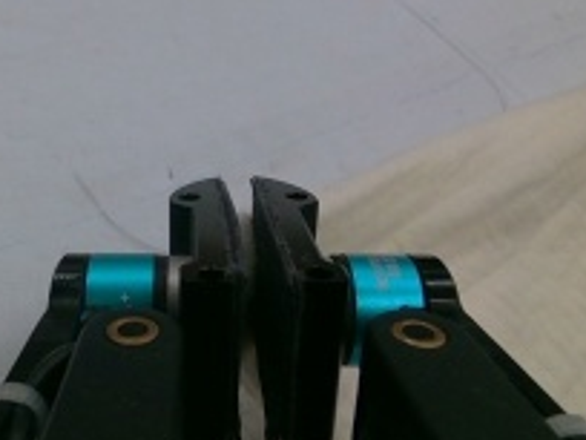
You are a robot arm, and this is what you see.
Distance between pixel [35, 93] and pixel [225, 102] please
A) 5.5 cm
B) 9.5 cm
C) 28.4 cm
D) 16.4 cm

A)

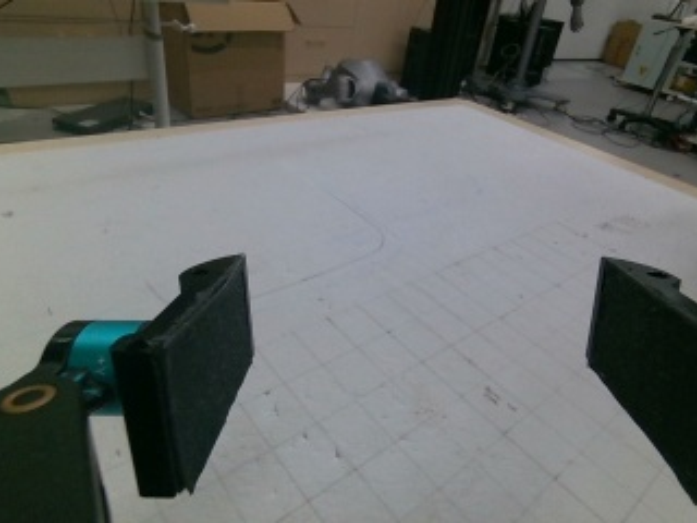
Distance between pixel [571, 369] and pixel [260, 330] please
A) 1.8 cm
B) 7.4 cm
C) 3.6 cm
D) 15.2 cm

D)

